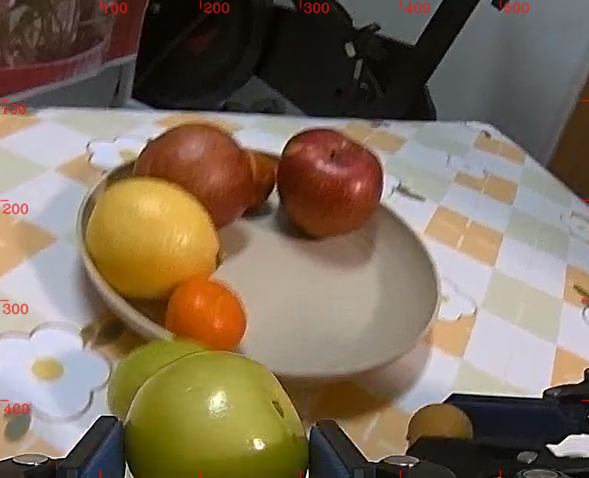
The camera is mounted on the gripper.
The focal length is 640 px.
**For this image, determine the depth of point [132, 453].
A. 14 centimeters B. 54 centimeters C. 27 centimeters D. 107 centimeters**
A

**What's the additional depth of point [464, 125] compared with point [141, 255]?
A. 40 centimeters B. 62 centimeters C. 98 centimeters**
A

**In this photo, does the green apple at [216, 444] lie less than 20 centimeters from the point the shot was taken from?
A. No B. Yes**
B

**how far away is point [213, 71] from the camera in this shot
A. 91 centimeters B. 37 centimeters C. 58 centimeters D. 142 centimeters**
D

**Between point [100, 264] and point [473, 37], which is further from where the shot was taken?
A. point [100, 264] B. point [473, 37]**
B

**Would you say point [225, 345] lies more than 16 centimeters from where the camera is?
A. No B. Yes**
B

